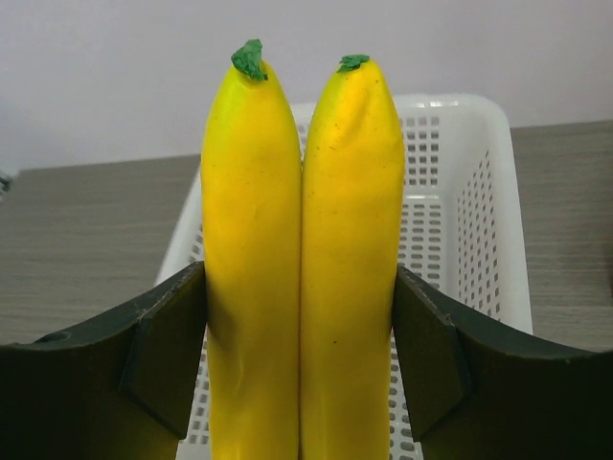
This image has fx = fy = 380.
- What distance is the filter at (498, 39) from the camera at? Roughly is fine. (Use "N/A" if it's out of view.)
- N/A
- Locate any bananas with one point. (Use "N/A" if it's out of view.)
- (302, 240)
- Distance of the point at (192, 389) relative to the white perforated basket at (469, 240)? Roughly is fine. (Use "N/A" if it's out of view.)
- roughly 0.26 meters
